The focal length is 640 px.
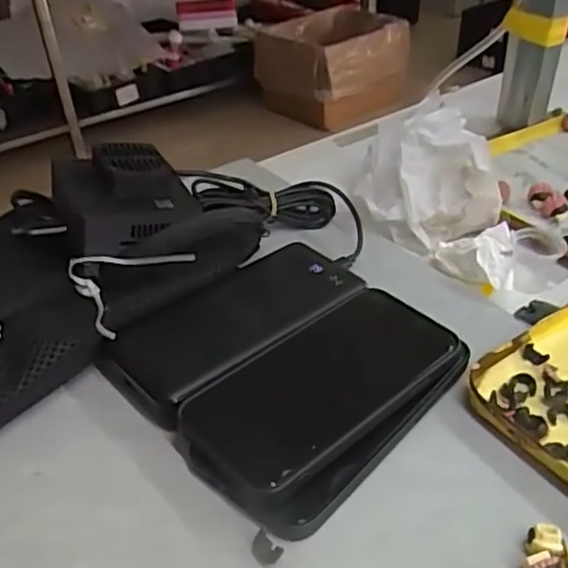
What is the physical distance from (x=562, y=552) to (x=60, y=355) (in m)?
0.27

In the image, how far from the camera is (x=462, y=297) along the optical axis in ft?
1.46

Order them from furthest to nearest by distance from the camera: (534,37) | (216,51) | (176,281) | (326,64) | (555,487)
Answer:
(216,51) > (326,64) > (534,37) > (176,281) > (555,487)

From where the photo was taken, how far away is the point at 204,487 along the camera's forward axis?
1.043 feet

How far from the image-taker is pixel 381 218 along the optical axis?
1.649ft

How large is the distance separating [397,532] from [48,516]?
0.553 feet

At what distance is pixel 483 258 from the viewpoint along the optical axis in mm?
435

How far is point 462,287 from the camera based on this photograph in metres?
0.46

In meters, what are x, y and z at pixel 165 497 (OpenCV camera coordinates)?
(-0.059, 0.107, 0.315)

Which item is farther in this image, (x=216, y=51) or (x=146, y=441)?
(x=216, y=51)

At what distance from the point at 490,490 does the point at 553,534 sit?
0.132ft

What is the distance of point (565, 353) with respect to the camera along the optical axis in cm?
37.8

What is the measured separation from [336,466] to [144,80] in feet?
8.17

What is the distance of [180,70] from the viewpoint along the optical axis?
8.689 feet

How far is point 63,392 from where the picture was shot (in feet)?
1.22

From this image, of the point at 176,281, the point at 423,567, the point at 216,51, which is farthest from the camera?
the point at 216,51

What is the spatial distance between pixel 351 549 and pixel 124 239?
23.1 centimetres

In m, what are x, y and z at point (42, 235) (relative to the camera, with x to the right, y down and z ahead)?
(-0.145, -0.028, 0.400)

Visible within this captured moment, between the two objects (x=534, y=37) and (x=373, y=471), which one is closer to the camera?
(x=373, y=471)

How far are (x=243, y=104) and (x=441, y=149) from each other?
2.31 meters

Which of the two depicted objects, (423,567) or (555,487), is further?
(555,487)

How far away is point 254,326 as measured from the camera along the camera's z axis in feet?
1.24

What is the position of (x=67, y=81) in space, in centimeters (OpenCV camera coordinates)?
(-77.7, -72.3, 244.5)
